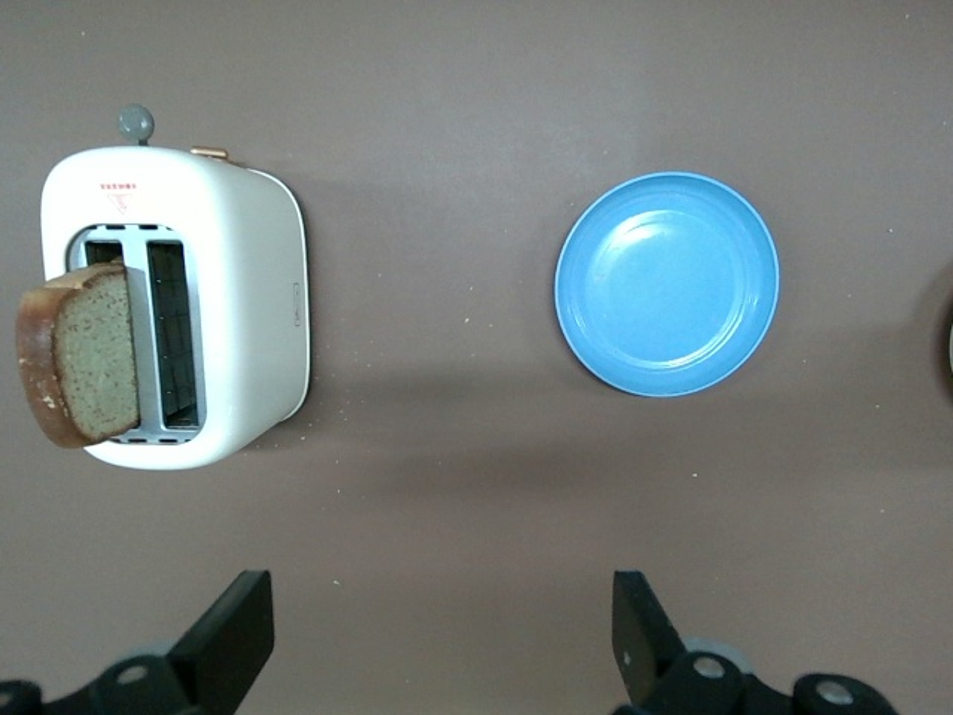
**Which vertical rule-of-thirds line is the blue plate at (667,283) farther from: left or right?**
left

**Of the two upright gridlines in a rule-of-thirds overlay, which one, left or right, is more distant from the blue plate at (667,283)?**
left

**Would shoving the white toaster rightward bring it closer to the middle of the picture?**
yes

